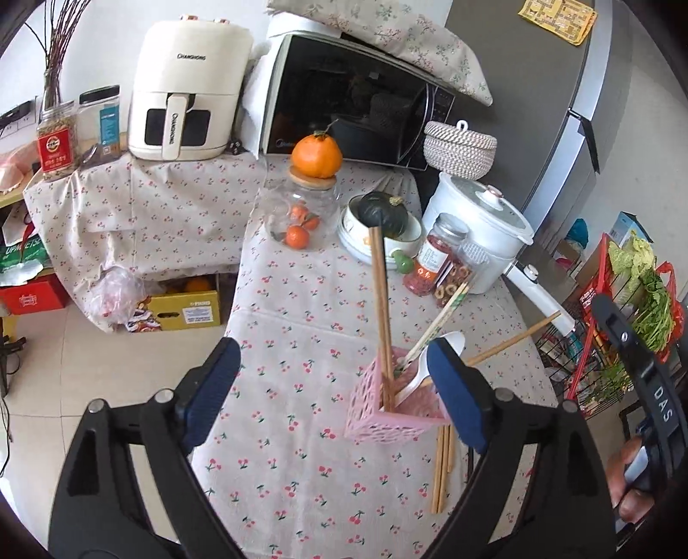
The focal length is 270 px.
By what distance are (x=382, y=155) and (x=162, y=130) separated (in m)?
0.49

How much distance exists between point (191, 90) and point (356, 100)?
1.040 feet

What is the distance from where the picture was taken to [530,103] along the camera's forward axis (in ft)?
1.53

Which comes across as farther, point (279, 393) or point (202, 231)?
point (202, 231)

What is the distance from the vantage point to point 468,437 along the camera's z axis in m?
0.06

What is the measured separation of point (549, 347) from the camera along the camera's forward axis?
50.0 centimetres

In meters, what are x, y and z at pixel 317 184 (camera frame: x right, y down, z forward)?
(-0.023, -0.136, 0.402)

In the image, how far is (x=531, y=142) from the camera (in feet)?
1.67

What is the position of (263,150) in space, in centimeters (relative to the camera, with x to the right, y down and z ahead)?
(-13.0, -22.7, 45.2)

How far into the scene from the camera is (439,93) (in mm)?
497

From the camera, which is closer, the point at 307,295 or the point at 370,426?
the point at 370,426

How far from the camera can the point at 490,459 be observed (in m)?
0.04

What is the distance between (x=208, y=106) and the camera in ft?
1.25

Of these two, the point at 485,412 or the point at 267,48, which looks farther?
the point at 267,48

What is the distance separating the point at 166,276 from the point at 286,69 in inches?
19.00

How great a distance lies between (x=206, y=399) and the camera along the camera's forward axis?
2.94 inches

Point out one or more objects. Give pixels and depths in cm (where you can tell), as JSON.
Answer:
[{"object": "white spoon", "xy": [415, 379], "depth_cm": 23.1}, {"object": "cherry-print tablecloth", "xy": [301, 310], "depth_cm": 36.9}, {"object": "pink lattice holder", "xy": [389, 419], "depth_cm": 19.7}, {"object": "long wooden chopstick", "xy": [379, 301], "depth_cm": 20.0}, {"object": "green squash", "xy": [383, 215], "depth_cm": 44.8}, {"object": "wire vegetable rack", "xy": [637, 327]}]

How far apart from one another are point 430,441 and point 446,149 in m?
0.51
